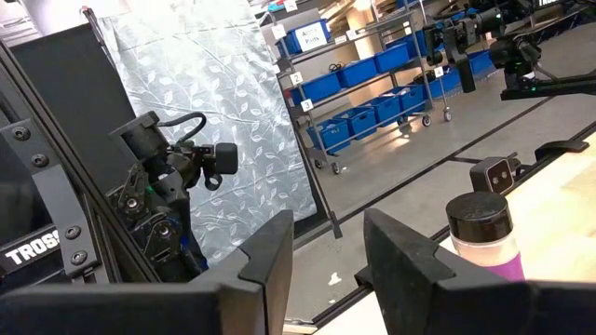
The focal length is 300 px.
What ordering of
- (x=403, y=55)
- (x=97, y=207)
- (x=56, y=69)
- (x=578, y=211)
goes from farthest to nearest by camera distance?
(x=403, y=55)
(x=56, y=69)
(x=578, y=211)
(x=97, y=207)

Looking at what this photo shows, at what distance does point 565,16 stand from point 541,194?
614 millimetres

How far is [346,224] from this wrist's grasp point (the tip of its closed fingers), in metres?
1.930

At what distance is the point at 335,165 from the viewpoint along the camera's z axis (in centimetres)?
314.4

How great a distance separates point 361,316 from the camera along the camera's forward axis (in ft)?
1.063

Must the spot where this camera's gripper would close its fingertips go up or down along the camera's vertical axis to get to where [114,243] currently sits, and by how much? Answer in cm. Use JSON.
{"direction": "down", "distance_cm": 3.8}

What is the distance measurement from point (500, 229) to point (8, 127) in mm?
353

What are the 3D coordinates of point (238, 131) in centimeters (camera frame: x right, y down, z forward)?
(-25.0, -15.6, 124.2)

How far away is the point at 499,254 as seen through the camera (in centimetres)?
22.7

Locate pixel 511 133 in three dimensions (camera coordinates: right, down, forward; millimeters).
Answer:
(1569, -265, 2202)

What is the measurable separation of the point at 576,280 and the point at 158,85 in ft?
3.925

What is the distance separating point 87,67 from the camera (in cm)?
96.2

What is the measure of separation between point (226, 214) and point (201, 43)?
691 millimetres

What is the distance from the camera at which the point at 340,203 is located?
2.324 metres

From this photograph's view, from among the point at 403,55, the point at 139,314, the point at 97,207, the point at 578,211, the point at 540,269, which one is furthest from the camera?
the point at 403,55

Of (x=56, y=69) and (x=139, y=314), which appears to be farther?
(x=56, y=69)

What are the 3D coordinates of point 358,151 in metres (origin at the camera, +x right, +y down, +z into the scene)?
(0.674, -0.205, 3.407)

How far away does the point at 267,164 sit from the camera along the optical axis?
1312 mm

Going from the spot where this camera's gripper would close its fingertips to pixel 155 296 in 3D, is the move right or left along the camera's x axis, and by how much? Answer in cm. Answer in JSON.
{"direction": "left", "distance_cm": 2.8}

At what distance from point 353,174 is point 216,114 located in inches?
72.32

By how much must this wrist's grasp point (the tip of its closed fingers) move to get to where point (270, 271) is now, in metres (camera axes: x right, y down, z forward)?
(-0.017, 0.003, -0.045)

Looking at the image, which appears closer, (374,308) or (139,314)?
(139,314)

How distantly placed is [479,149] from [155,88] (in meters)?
2.151

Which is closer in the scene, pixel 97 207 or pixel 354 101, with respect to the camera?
pixel 97 207

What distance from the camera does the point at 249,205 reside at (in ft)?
4.292

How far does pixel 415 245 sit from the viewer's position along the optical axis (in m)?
0.074

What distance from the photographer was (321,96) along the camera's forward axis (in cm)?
304.3
